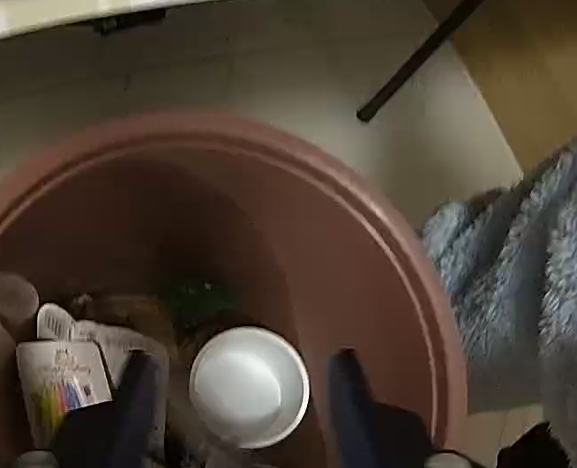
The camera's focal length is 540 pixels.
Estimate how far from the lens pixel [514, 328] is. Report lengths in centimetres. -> 29.6 cm.
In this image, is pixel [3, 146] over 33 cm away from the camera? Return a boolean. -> True
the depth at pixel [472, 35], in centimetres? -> 86.0 cm.
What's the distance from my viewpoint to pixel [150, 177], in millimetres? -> 276 mm.
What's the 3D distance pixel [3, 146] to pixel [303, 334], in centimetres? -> 39.0 cm.
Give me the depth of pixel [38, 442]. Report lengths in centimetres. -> 30.8 cm.
